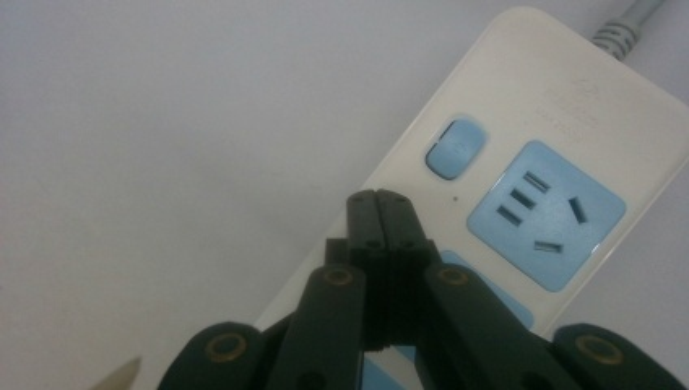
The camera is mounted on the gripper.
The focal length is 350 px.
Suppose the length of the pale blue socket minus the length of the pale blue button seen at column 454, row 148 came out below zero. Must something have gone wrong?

yes

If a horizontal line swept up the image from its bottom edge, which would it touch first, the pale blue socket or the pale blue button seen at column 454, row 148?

the pale blue socket

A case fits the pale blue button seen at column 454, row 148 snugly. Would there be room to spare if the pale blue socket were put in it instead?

no

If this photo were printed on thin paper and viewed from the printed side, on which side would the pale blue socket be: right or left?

right

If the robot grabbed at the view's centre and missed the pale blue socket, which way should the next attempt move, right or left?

right

